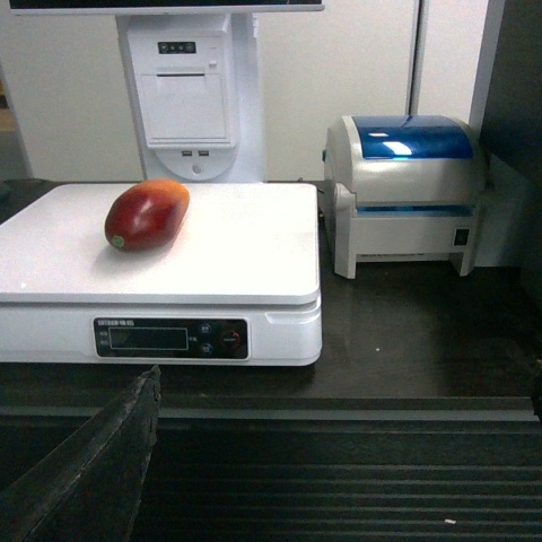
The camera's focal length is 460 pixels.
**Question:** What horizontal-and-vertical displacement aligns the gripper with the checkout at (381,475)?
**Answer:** 6.4 cm to the right and 30.9 cm down

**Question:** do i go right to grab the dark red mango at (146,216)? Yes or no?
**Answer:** no

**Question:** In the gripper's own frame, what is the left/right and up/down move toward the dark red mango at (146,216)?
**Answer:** 15.2 cm to the left and 8.7 cm down

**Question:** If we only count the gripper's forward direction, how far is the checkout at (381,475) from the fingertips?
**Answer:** 20.2 cm

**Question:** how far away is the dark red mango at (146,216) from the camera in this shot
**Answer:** 40.8 cm

